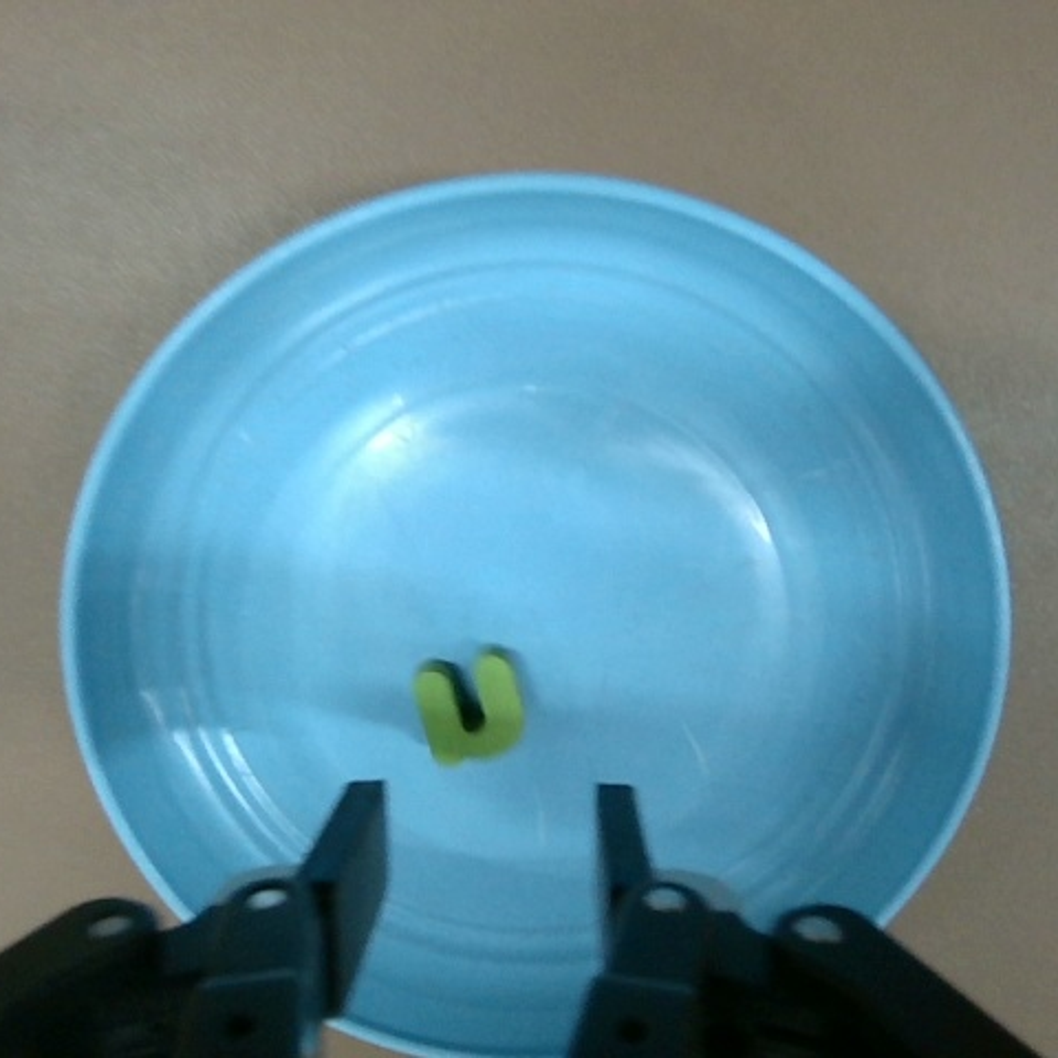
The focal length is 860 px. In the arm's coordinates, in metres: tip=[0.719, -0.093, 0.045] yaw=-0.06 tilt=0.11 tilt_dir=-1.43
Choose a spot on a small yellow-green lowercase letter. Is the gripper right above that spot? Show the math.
Small yellow-green lowercase letter: pixel (468, 706)
Spot straight below the gripper: (493, 762)
Offset right in the picture: about -0.005 m
Offset up in the picture: about 0.015 m
Picture right, in the arm's axes = (cos(yaw), sin(yaw)) = (cos(-0.06), sin(-0.06)) = (0.998, -0.060)
Picture up, in the arm's axes = (-sin(yaw), cos(yaw)) = (0.060, 0.998)
Move = offset right * picture right + offset up * picture up = -0.005 * (0.998, -0.060) + 0.015 * (0.060, 0.998) = (-0.004, 0.015) m
Goal = tip + move = (0.719, -0.093) + (-0.004, 0.015) = (0.715, -0.078) m
Length of the move = sqrt((-0.004)^2 + 0.015^2) = 0.016 m
Lined up (within 0.02 m)? 0.016 < 0.02, so yes
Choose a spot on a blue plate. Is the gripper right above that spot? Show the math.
Blue plate: pixel (534, 375)
Spot straight below the gripper: (493, 762)
Offset right in the picture: about 0.013 m
Offset up in the picture: about 0.092 m
Picture right, in the arm's axes = (cos(yaw), sin(yaw)) = (cos(-0.06), sin(-0.06)) = (0.998, -0.060)
Picture up, in the arm's axes = (-sin(yaw), cos(yaw)) = (0.060, 0.998)
Move = offset right * picture right + offset up * picture up = 0.013 * (0.998, -0.060) + 0.092 * (0.060, 0.998) = (0.018, 0.091) m
Goal = tip + move = (0.719, -0.093) + (0.018, 0.091) = (0.737, -0.002) m
Length of the move = sqrt(0.018^2 + 0.091^2) = 0.093 m
Lined up (within 0.02 m)? 0.093 >= 0.02, so no
